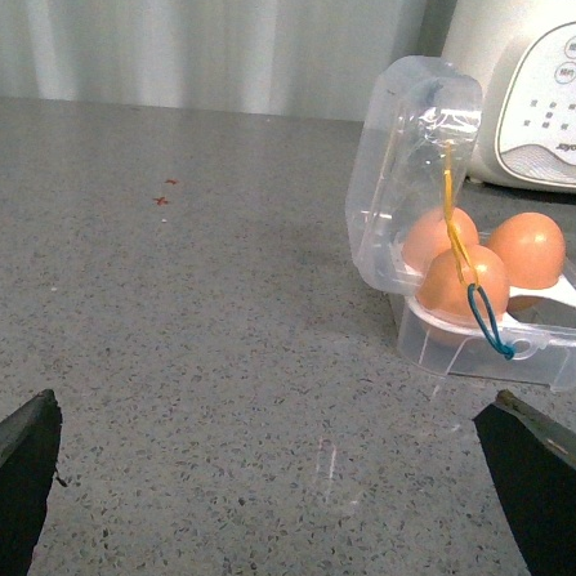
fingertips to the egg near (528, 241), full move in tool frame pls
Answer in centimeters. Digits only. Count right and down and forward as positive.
[15.7, 4.1, 17.8]

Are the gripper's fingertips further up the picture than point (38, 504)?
Yes

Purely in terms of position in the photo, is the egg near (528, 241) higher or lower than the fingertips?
Higher

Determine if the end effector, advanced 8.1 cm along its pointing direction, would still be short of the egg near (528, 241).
Yes

